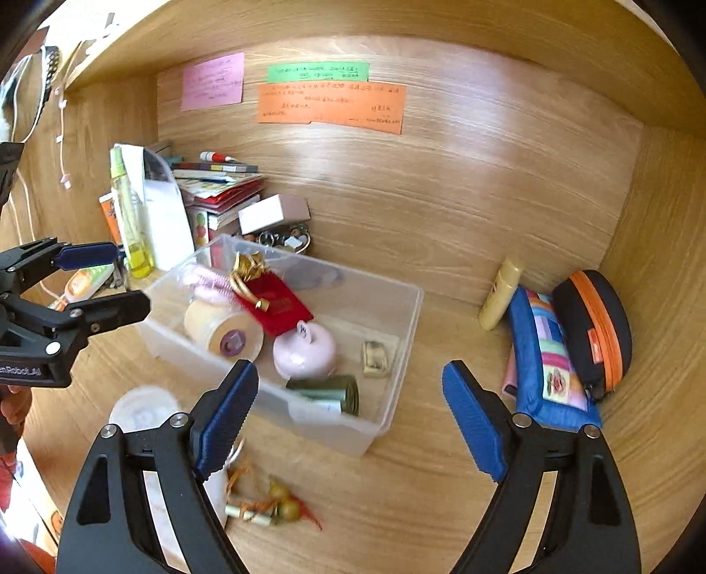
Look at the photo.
**Work out how far the spot at 224,145 is from the camera's viewpoint. (Unit: centimetres) Use a full sentence.**
Seen from the camera, the spot at 224,145 lies at a depth of 36.0 centimeters.

**Check: the spot at 219,487 nearer than 30 centimeters to camera? True or false?**
True

**Estimate how far the spot at 224,145 lies from the spot at 219,487 in the physical scene. (Unit: centimetres) Use a full sentence.**
The distance separating the spot at 219,487 and the spot at 224,145 is roughly 44.8 centimeters.

**Estimate the true distance between the spot at 501,465 and the spot at 266,219. (Unit: centimetres) Use a full sentence.**
The distance of the spot at 501,465 from the spot at 266,219 is about 33.8 centimeters.

**Of the spot at 501,465 and the spot at 234,244, which one is farther from the camera? Use a full sentence.**
Of the spot at 234,244 and the spot at 501,465, the camera is farther from the spot at 234,244.

**how far away is the spot at 217,424 from the spot at 234,244
(Unit: centimetres) Use a full sentence.**
Measured in 3D, the distance from the spot at 234,244 to the spot at 217,424 is 29.2 centimeters.

**camera to the spot at 266,219 distance pls
(Unit: centimetres) Use a full sentence.**
In camera coordinates, the spot at 266,219 has a depth of 32.6 centimeters.

**Could you check which is nearer to the camera, the spot at 378,209 or the spot at 217,424? Use a full sentence.**
Of the spot at 378,209 and the spot at 217,424, the one in front from the camera's view is the spot at 217,424.

